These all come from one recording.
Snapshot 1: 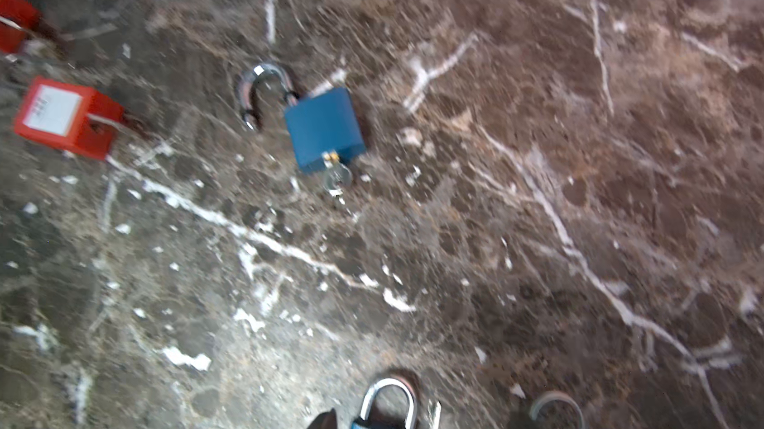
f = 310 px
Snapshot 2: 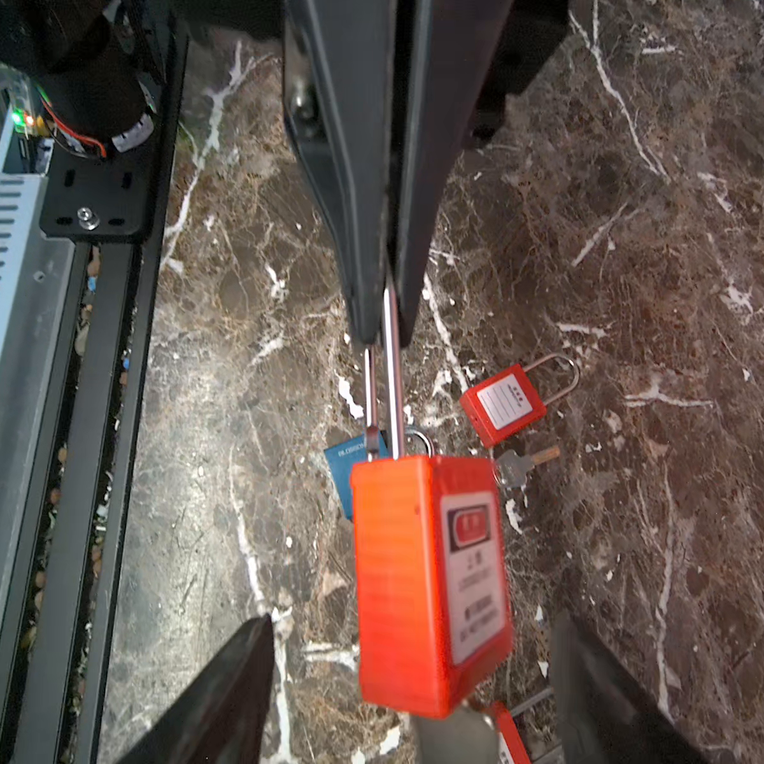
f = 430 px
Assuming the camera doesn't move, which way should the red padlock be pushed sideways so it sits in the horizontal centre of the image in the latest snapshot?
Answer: Left
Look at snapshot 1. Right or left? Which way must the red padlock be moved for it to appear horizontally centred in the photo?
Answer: Right
